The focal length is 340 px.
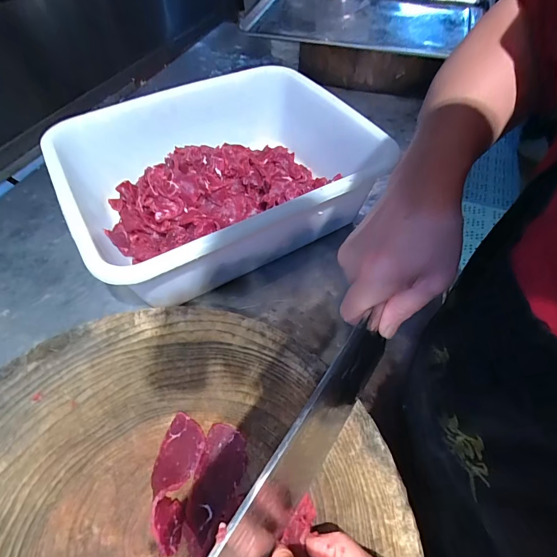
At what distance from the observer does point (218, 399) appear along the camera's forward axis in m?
0.308

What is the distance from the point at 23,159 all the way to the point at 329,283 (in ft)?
3.173

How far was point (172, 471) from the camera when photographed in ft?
0.858

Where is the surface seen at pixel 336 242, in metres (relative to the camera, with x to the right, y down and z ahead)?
(0.097, -0.061, 0.568)

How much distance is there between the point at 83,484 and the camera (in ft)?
0.869

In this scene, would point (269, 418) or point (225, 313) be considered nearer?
point (269, 418)

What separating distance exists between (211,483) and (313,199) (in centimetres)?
32.0

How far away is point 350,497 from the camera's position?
0.260 meters

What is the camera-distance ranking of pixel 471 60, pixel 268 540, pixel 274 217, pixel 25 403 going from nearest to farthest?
pixel 268 540 < pixel 471 60 < pixel 25 403 < pixel 274 217

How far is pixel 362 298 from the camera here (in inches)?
8.62

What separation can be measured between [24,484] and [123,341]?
0.131 m

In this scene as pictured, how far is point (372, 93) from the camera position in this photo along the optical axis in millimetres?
827

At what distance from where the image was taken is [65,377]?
31.7 centimetres

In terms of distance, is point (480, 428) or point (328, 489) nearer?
point (480, 428)

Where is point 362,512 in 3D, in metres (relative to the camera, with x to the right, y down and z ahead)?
(0.063, 0.174, 0.253)

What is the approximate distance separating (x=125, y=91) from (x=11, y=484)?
115.5cm

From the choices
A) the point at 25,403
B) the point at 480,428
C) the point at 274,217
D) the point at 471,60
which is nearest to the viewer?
the point at 480,428

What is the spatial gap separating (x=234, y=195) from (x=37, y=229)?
1.168 feet

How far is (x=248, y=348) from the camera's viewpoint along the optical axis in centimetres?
34.0

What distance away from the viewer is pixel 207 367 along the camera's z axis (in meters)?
0.328

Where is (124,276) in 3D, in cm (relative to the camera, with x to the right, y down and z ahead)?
(-16.5, -0.2, 36.4)

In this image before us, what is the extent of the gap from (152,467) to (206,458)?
1.69 inches

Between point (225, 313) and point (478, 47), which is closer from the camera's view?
point (478, 47)
